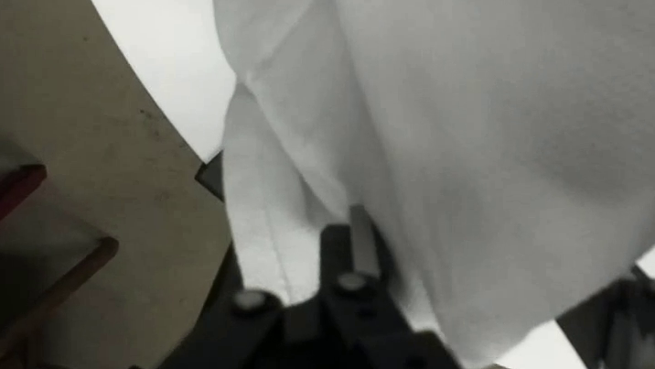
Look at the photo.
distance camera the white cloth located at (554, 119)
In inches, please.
4.5in

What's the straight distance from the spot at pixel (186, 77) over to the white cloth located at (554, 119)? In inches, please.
14.0in

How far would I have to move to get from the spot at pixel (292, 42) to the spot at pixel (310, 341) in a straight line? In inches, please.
3.9in

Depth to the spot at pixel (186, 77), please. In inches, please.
17.3in

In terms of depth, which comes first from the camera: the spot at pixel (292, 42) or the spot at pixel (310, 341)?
The spot at pixel (310, 341)

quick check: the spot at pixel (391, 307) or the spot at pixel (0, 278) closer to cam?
The spot at pixel (391, 307)

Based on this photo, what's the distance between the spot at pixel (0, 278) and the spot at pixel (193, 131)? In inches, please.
61.8in

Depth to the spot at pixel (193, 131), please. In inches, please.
18.1in

